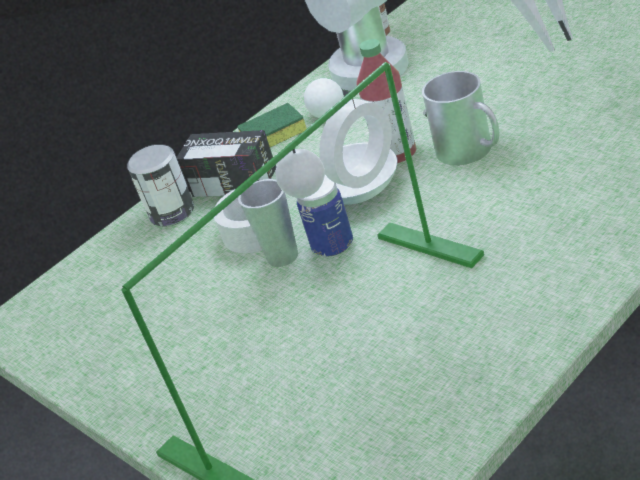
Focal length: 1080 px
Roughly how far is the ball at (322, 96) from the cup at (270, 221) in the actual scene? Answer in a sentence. The ball at (322, 96) and the cup at (270, 221) sit about 37 centimeters from each other.
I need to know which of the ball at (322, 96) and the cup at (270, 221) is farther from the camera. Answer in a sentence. As for the ball at (322, 96) and the cup at (270, 221), the farther away is the ball.
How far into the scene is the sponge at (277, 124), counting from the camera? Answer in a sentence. From the lens, the sponge at (277, 124) is about 179 centimeters away.
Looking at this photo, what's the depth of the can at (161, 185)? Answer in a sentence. From the lens, the can at (161, 185) is about 163 centimeters away.
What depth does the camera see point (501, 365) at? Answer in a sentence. The estimated depth of point (501, 365) from the camera is 128 centimeters.
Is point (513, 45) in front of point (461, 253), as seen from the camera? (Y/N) N
